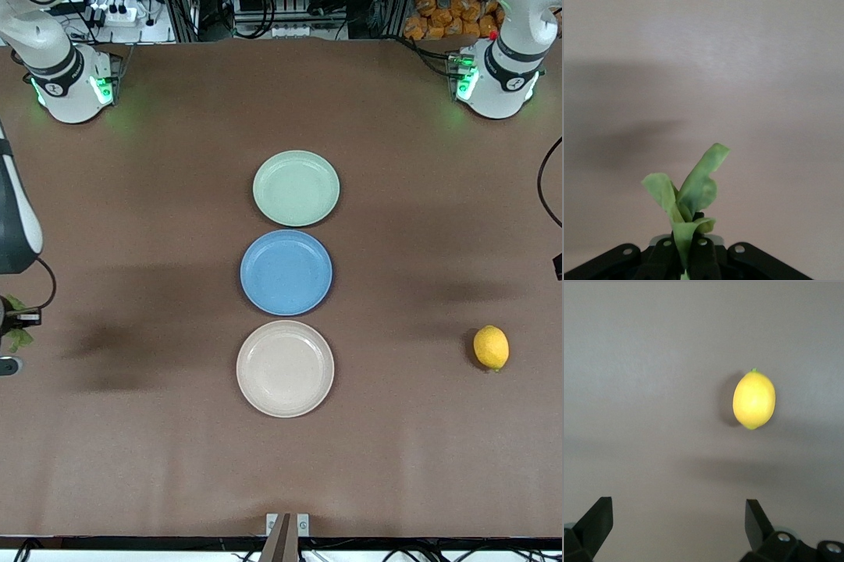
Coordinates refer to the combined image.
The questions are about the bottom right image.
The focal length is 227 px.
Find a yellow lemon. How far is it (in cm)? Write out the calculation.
Location: (754, 400)
Opposite edges: (738, 421), (769, 380)
Span in the image = sqrt((769 - 738)^2 + (421 - 380)^2) = 51 px
True span ≈ 8.0 cm
Distance = focal length * true span / span in the image = 227 * 8.0 / 51 = 35.6 cm
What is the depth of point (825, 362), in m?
0.371
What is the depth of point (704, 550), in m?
0.411
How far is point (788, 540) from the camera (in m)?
0.102
